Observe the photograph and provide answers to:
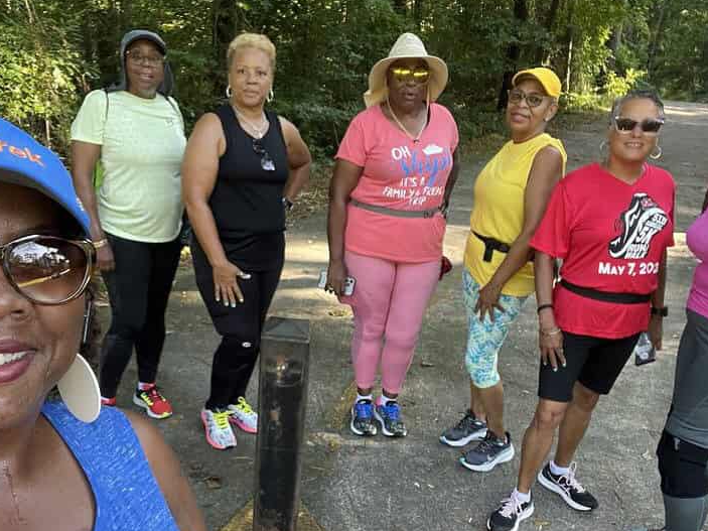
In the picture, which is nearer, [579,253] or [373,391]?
[579,253]

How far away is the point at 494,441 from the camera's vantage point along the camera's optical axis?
12.2 ft

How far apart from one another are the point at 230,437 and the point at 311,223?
5062 millimetres

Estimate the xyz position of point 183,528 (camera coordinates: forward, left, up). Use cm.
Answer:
(143, 37, -57)

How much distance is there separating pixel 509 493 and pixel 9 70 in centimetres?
562

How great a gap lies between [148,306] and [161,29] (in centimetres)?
678

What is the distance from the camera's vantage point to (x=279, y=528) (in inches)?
97.2

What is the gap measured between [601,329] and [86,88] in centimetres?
612

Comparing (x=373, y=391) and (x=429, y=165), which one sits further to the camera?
(x=373, y=391)

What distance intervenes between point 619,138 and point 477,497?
6.19ft

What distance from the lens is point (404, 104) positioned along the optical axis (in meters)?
3.49

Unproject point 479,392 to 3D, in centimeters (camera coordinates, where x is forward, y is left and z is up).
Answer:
(358, -68, -69)

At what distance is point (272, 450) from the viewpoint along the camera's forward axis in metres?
2.40

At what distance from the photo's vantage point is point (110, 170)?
3.29 meters

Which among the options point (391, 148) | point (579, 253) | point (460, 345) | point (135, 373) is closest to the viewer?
point (579, 253)

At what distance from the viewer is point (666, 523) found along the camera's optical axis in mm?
2863

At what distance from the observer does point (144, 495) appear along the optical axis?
4.20 feet

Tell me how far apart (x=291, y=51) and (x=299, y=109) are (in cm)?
124

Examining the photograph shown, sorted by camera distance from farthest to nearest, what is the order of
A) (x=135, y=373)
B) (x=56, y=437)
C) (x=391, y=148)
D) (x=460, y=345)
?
(x=460, y=345) > (x=135, y=373) > (x=391, y=148) > (x=56, y=437)

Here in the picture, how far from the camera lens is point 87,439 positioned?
1275 mm

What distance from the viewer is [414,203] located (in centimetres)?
351

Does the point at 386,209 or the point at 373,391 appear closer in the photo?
the point at 386,209

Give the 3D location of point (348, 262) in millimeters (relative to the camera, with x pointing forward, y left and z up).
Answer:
(3646, 28, 16)
